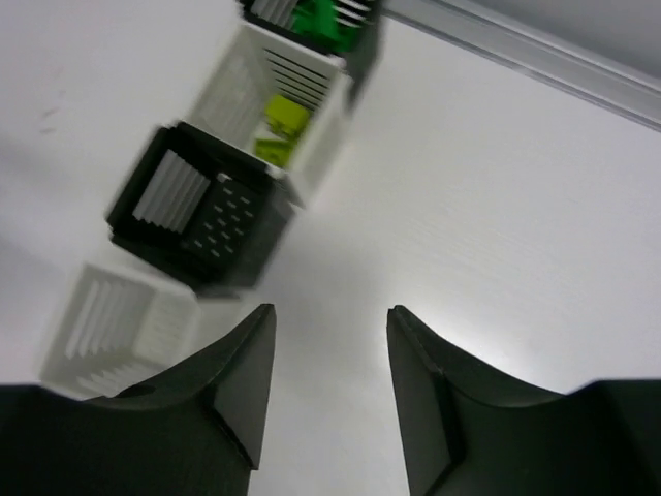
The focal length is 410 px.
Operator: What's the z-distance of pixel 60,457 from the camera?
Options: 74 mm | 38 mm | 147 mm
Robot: 38 mm
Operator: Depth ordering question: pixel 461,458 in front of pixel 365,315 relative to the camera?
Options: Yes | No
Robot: Yes
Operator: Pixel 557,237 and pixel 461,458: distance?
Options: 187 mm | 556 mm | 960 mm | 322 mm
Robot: 322 mm
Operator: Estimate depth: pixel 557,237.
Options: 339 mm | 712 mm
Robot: 339 mm
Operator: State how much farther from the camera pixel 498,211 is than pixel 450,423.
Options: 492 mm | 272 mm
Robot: 272 mm
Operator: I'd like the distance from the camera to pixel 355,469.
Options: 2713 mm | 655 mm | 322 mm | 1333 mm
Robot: 322 mm
